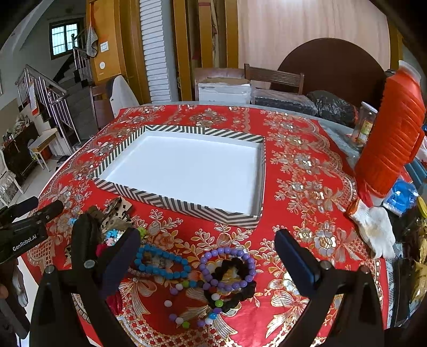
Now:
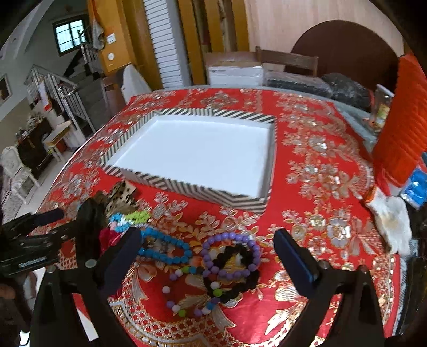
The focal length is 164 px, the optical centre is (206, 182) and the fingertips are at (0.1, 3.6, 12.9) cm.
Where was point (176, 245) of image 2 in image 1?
[175, 261]
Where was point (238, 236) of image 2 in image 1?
[233, 251]
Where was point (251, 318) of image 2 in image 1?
[251, 324]
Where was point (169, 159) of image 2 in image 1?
[162, 177]
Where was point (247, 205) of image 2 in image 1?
[240, 221]
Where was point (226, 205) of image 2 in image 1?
[220, 222]
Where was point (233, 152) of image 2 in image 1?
[224, 171]
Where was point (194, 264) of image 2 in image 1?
[193, 278]
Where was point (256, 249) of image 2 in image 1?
[251, 261]
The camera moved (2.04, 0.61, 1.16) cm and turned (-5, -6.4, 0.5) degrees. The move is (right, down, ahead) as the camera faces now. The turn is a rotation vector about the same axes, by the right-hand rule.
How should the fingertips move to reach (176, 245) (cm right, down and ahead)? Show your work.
In image 1: (175, 261)
Lens distortion: too large to triangulate
Depth by eye ~ 20.0 cm
Right of the camera ~ -3.8 cm
Down from the camera ~ 8.2 cm
From the fingertips = (right, down, depth) - fingertips = (-3.8, 8.2, 20.0) - (0.1, 3.6, 12.9) = (-3.9, 4.6, 7.1) cm
If I closed now, would that point be between the fingertips? no
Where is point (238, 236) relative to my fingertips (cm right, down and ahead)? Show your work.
In image 1: (233, 251)
Lens distortion: small
With the camera's turn undone = (233, 251) rotated by (5, 6.4, -0.5) degrees = (252, 236)
Disparity in x = 252 - 238 = 14 px
Pixels from centre = 252 - 206 = 46 px
Depth = (focal length * move right - pixels from centre * move ahead) / disparity = (164 * 2.04 - 46 * 1.16) / 14 = (334.56 - 53.36) / 14 = 281.2 / 14 = 20.1 cm
Right of the camera ~ 4.2 cm
Down from the camera ~ 7.0 cm
From the fingertips = (right, down, depth) - fingertips = (4.2, 7.0, 20.1) - (0.1, 3.6, 12.9) = (4.1, 3.4, 7.2) cm
If I closed now, would that point be between the fingertips? no
